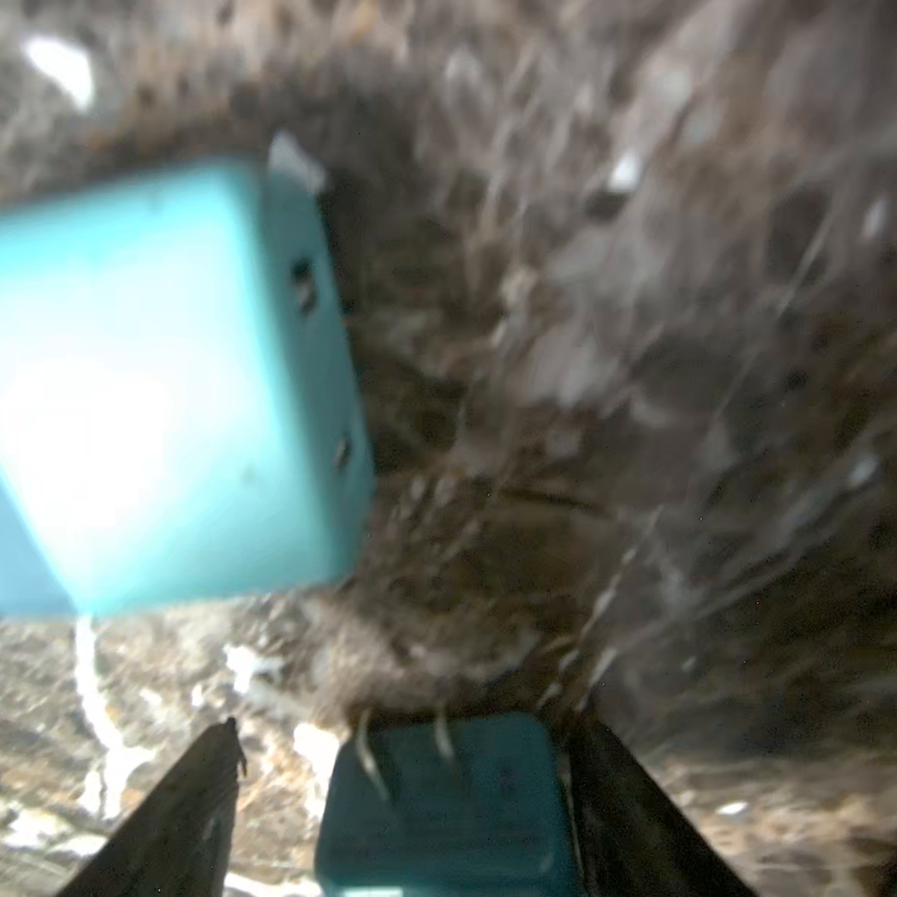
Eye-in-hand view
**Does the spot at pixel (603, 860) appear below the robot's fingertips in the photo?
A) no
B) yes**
B)

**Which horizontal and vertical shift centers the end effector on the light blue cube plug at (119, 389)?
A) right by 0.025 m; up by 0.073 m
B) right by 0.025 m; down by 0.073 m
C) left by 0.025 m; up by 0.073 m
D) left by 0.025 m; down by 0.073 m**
C)

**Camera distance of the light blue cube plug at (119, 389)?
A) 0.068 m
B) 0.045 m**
B)

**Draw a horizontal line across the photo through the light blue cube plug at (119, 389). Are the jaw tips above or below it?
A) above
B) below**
B)

